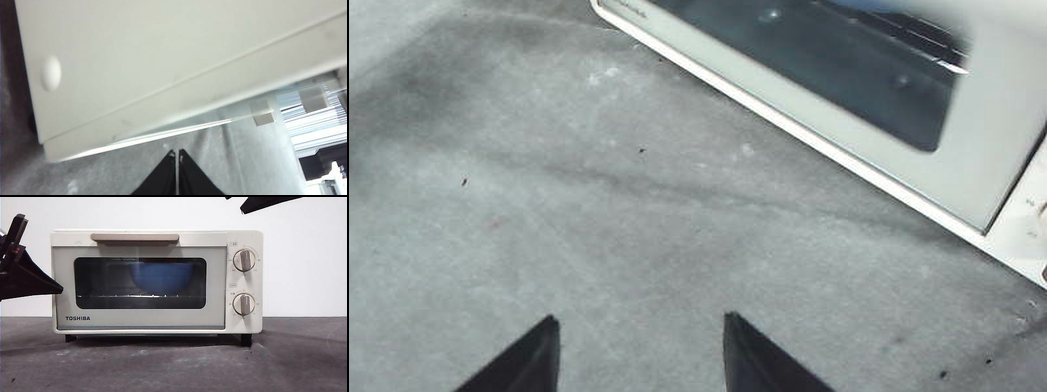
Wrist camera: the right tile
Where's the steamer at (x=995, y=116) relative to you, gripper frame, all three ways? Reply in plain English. Reaching the steamer at (x=995, y=116) means the fingers travel 13.9 cm right, 1.6 cm up and 12.2 cm forward.
